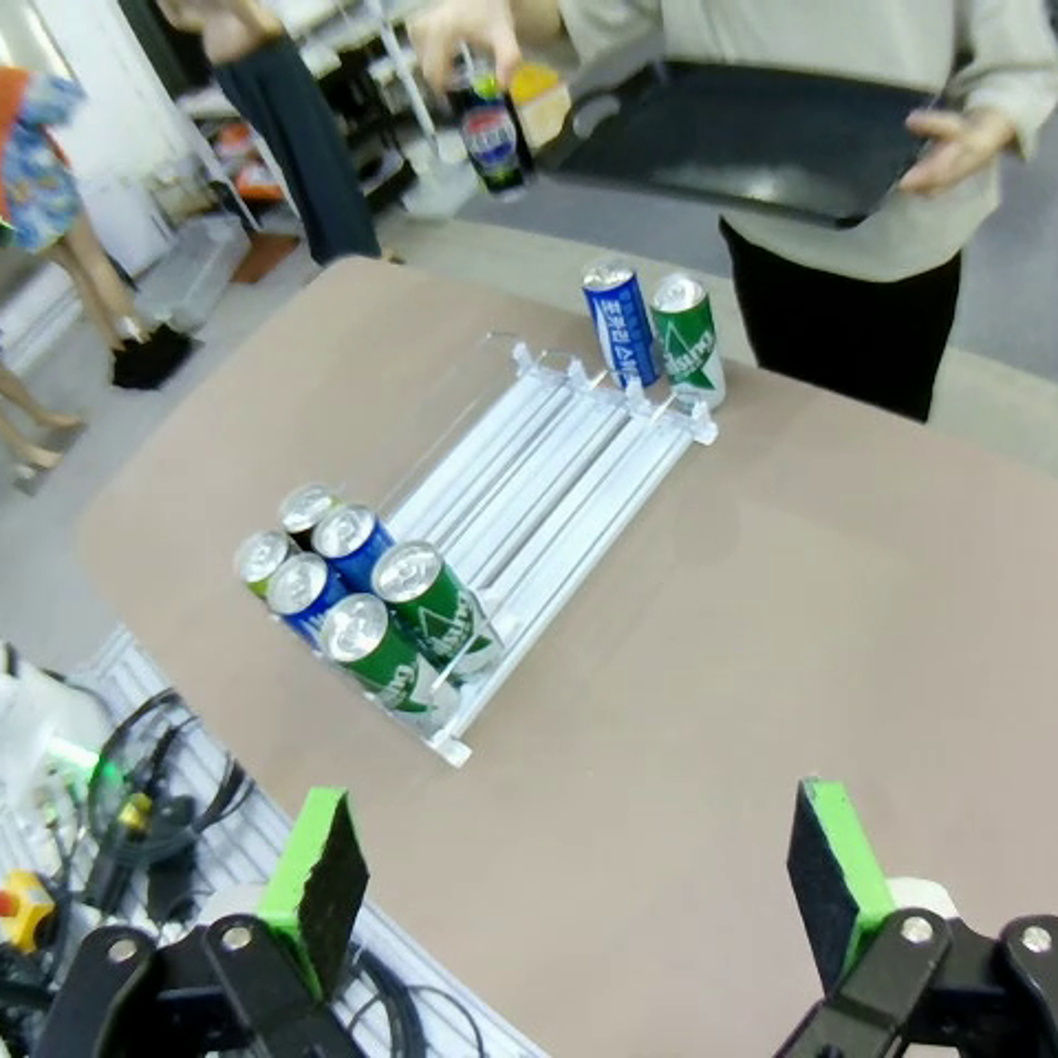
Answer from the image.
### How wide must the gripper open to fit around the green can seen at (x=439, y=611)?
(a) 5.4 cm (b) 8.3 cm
a

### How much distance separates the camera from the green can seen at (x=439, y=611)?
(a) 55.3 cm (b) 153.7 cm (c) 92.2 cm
a

